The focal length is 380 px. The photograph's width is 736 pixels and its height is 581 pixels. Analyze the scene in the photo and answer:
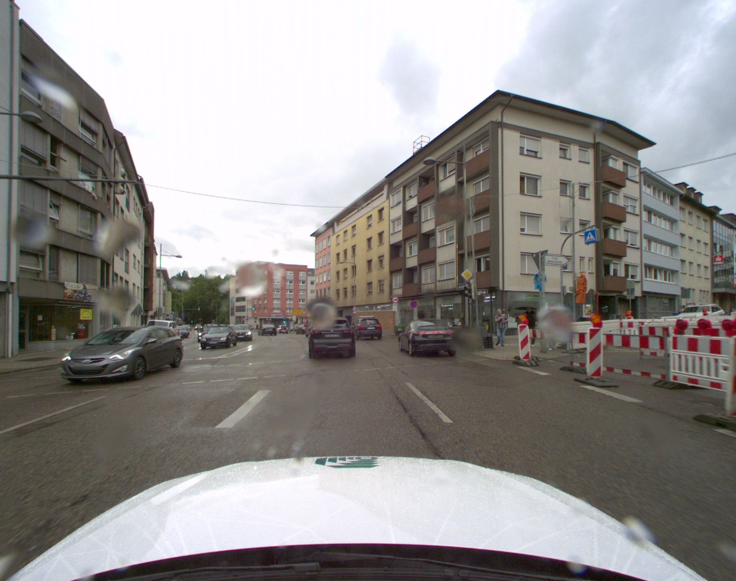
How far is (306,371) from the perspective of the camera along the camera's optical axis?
10730mm

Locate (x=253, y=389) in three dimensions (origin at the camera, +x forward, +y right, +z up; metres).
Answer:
(8.00, -2.52, -2.13)

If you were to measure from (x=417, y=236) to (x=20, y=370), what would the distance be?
103ft

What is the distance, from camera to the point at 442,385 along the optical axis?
827 centimetres

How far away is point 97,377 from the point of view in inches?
362

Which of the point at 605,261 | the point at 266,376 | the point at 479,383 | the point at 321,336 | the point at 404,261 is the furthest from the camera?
the point at 404,261

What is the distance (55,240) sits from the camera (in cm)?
1935

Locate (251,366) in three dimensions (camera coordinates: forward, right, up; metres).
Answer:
(12.27, -3.91, -2.49)

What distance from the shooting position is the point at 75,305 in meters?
21.0

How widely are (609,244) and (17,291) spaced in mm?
38502

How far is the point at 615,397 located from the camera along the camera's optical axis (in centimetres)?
682

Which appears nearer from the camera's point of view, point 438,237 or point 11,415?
point 11,415

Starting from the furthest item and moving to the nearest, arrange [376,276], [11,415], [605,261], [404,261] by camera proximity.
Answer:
[376,276]
[404,261]
[605,261]
[11,415]

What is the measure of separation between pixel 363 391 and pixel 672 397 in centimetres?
538

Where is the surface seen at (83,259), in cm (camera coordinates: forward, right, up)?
(2170, -1709, 186)

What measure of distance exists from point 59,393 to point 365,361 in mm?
8821

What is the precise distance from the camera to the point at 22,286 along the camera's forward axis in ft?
55.6

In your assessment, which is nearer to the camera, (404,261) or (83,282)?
(83,282)

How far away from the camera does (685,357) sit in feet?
24.9

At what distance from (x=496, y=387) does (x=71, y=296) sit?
903 inches

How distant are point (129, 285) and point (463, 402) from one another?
38.6 meters

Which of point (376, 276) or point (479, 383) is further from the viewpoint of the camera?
point (376, 276)

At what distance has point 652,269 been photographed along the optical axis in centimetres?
3795
